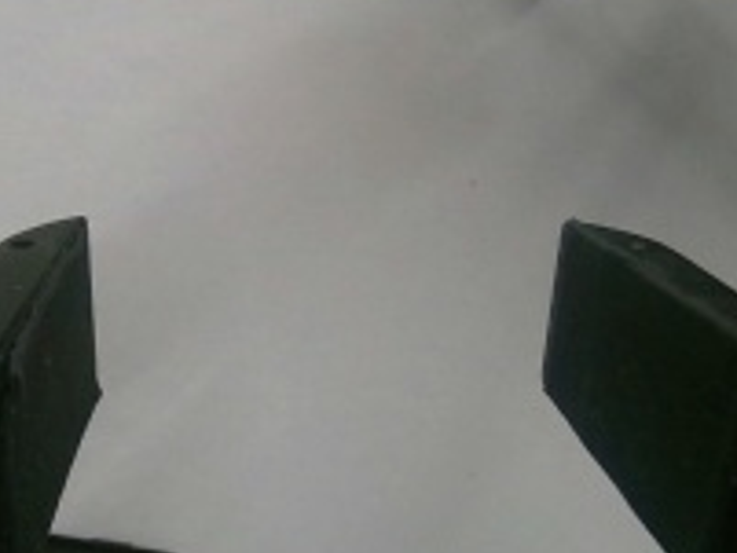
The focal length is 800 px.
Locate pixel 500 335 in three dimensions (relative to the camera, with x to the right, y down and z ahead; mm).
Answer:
(36, 17, 236)

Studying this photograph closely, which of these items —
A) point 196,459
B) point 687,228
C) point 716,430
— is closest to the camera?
point 716,430

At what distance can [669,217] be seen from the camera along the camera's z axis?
0.305m

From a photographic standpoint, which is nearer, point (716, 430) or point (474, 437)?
point (716, 430)

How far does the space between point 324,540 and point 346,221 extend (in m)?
0.090

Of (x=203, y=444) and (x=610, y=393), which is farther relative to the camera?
(x=203, y=444)

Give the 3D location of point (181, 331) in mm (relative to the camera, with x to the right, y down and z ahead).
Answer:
(-45, 13, 186)

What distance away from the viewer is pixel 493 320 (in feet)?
0.780

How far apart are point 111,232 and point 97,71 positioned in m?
0.053

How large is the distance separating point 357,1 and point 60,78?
0.119 meters

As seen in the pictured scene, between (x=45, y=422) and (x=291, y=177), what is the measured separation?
154mm

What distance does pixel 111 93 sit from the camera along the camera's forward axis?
211 mm

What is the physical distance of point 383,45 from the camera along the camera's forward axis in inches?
10.91

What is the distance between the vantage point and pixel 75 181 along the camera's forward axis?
192 mm

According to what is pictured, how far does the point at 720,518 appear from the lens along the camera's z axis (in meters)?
0.081

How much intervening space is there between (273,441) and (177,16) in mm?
135

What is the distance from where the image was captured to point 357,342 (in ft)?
0.690

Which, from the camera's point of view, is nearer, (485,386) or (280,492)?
(280,492)

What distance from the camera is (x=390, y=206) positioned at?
240mm

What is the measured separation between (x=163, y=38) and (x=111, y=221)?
0.227ft

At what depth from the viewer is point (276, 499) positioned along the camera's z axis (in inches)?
6.99

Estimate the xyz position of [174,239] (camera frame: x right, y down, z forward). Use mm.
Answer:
(-50, -9, 198)

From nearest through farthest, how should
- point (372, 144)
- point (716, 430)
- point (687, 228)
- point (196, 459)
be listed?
point (716, 430), point (196, 459), point (372, 144), point (687, 228)
